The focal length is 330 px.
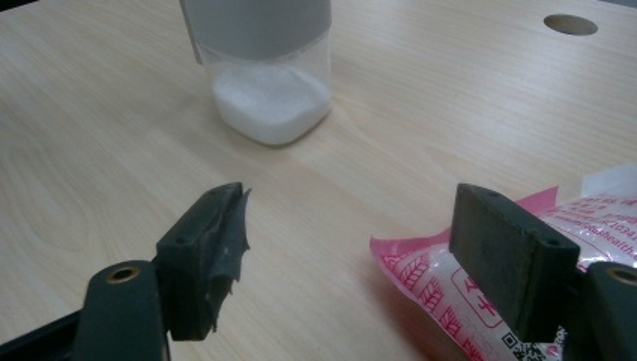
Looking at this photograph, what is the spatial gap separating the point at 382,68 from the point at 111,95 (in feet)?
0.774

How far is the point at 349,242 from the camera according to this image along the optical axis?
0.180 meters

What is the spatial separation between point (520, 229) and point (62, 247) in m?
0.221

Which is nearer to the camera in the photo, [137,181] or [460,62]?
[137,181]

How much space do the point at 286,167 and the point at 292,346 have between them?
4.31 inches

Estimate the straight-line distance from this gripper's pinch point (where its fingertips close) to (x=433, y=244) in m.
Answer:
0.066

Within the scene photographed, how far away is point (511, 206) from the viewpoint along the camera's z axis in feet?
0.266

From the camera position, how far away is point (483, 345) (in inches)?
4.75

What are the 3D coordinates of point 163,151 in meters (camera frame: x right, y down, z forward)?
(-0.110, -0.021, 0.231)

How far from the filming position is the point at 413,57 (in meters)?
0.302

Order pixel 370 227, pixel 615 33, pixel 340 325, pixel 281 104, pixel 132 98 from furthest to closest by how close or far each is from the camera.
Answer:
pixel 615 33 → pixel 132 98 → pixel 281 104 → pixel 370 227 → pixel 340 325

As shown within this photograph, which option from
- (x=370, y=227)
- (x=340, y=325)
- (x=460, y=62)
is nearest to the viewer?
(x=340, y=325)

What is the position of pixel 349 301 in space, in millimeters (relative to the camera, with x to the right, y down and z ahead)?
(15, 59, 159)

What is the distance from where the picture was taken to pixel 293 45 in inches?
7.03

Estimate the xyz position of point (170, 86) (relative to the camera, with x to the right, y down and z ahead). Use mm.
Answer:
(-128, -82, 284)

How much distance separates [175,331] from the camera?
0.068m

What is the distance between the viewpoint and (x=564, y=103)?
25.4 cm

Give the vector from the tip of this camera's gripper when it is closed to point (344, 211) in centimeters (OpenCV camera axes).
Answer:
(0.7, 1.2, 8.1)

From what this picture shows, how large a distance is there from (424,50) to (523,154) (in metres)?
0.145

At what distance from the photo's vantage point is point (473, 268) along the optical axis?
3.46 inches

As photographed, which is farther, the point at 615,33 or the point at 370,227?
the point at 615,33

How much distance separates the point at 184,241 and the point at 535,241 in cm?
7.2

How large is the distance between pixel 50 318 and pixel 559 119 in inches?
13.40

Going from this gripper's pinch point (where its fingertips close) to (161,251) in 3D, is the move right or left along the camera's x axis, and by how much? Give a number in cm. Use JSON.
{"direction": "left", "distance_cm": 4.0}

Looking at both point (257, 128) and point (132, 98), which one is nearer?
point (257, 128)

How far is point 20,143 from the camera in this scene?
24.1 centimetres

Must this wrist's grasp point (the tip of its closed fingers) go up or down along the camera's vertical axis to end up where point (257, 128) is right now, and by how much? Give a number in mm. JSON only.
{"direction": "up", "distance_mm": 41}
